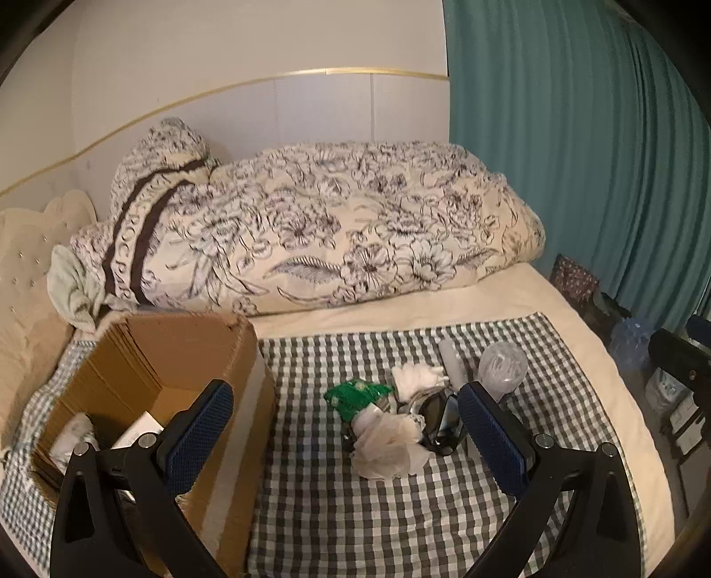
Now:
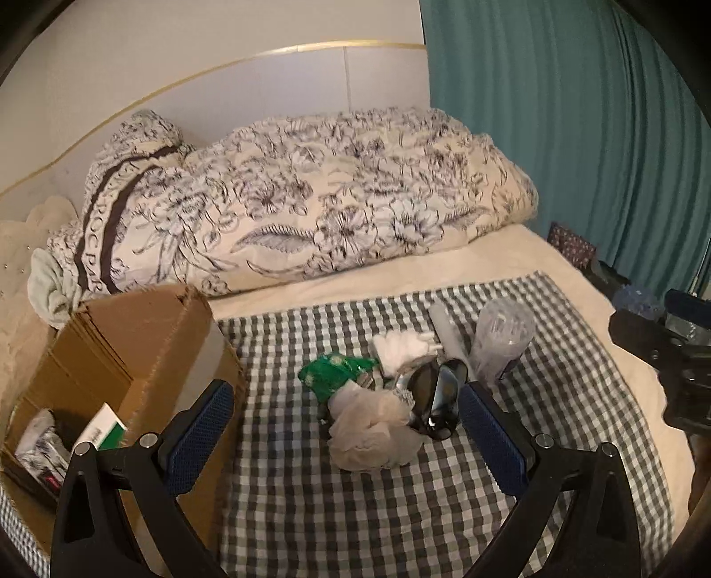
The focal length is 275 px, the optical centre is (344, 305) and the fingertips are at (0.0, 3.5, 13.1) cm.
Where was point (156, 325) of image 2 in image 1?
[200, 346]
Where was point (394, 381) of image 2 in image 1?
[408, 406]
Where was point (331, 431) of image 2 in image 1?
[355, 446]
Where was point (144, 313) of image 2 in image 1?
[188, 333]
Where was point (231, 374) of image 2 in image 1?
[269, 394]
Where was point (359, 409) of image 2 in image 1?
[380, 429]
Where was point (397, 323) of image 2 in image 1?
[411, 354]
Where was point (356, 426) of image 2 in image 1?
[376, 442]
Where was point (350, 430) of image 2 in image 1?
[371, 445]
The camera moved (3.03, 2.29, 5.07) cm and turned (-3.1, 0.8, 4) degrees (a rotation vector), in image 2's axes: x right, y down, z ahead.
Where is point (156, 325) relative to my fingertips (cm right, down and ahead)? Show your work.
Same point in image 1: (200, 346)
Lens distortion: too large to triangulate
Estimated depth ≈ 25.5 cm
Right of the camera ≈ -21.1 cm
Down from the camera ≈ 2.3 cm
From the fingertips = (right, down, depth) - fingertips = (-21.1, 2.3, 25.5) - (0.0, 3.5, 13.1) = (-21.1, -1.2, 12.4) cm
If I closed now, would that point be between the fingertips? no
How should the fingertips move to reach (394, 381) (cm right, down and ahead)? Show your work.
Same point in image 1: (408, 406)
Lens distortion: too large to triangulate
Estimated depth ≈ 28.3 cm
Right of the camera ≈ 5.4 cm
Down from the camera ≈ 8.2 cm
From the fingertips = (right, down, depth) - fingertips = (5.4, 8.2, 28.3) - (0.0, 3.5, 13.1) = (5.4, 4.7, 15.2) cm
If I closed now, would that point be between the fingertips? no
